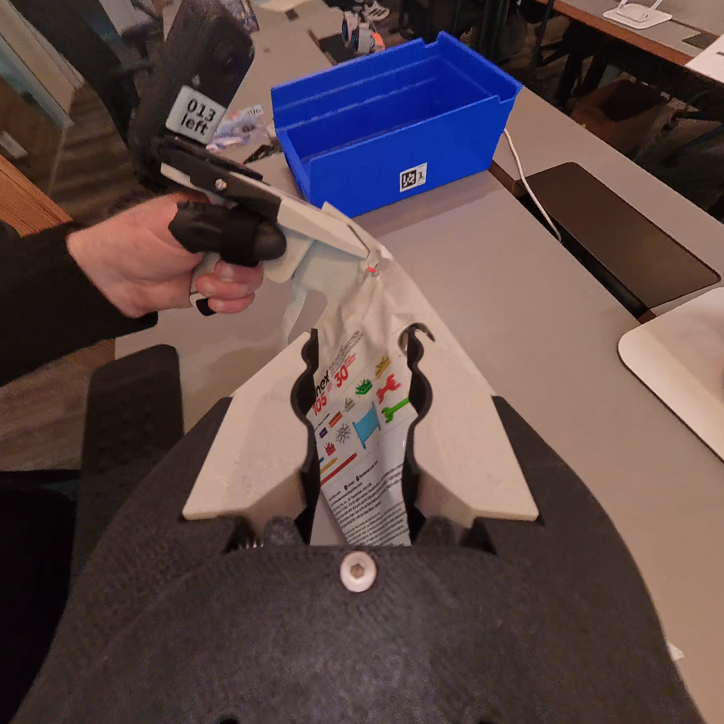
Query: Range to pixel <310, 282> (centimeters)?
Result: 24.7
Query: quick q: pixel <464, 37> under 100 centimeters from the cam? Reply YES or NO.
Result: NO.
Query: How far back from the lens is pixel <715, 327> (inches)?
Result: 12.1
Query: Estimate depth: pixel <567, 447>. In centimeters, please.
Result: 27.8
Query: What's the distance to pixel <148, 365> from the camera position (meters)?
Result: 0.354
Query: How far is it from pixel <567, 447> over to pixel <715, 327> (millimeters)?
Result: 208
